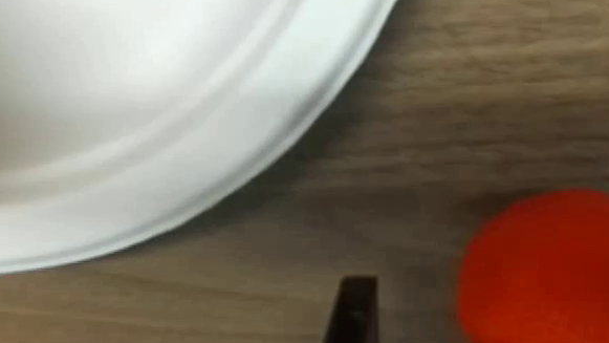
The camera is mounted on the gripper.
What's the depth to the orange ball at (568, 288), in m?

Looking through the camera, the orange ball at (568, 288) is about 0.136m away.

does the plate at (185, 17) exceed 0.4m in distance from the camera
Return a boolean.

False

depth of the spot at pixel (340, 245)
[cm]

The distance from the camera to the spot at pixel (340, 245) is 18.7cm.

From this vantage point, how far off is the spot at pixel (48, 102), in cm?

The depth of the spot at pixel (48, 102) is 18.4cm.

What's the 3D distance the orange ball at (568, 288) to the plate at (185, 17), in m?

The estimated distance from the plate at (185, 17) to the orange ball at (568, 288) is 0.099m.

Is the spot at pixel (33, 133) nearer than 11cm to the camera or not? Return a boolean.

False

